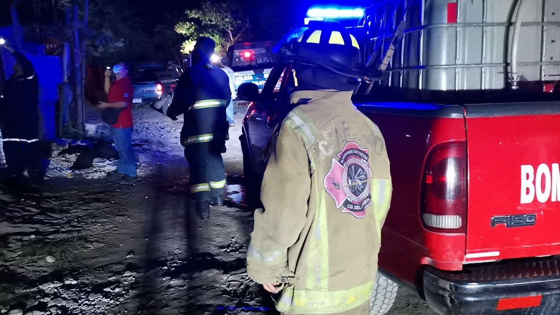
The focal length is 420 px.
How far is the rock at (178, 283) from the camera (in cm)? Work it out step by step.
Endpoints: (169, 282), (186, 284)
Physical size ≈ 13.8 cm
Size in the image = sqrt((186 - 169)^2 + (284 - 282)^2) = 17 px
Distance = focal length * physical size / size in the image = 420 * 13.8 / 17 = 340.9 cm
